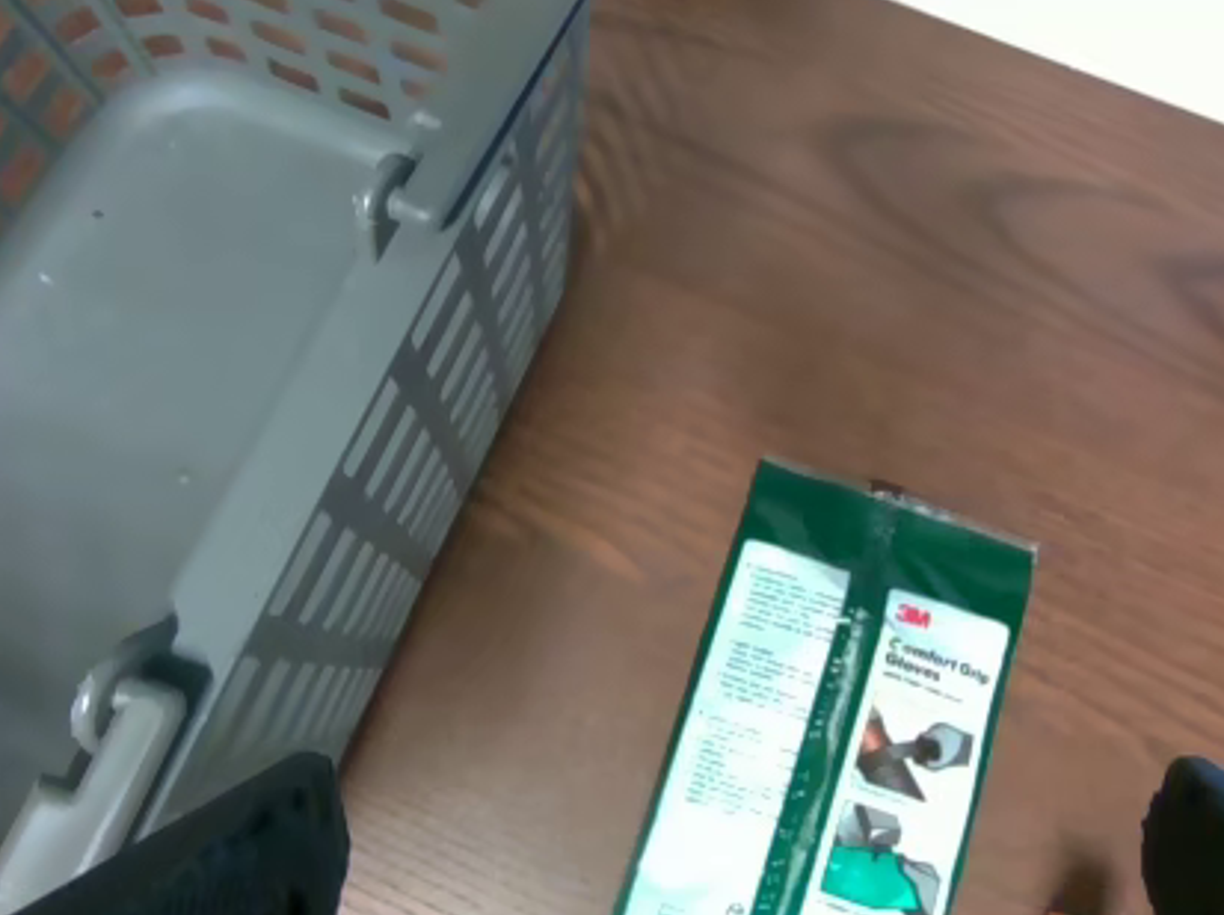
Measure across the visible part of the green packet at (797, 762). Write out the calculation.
Real span ≈ 13.3 cm
Endpoints: (679, 725), (970, 816)
Span in the image = √((970 − 679)² + (816 − 725)²) = 305 px
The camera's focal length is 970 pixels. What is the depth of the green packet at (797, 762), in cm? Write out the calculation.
Depth = focal length × real span ÷ span in the image = 970 × 13.3 ÷ 305 = 42.3 cm
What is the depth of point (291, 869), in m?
0.088
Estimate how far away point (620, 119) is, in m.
0.502
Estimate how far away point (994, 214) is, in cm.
50.8
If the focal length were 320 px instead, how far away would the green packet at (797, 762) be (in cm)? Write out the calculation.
Depth = focal length × real span ÷ span in the image = 320 × 13.3 ÷ 305 = 14.0 cm
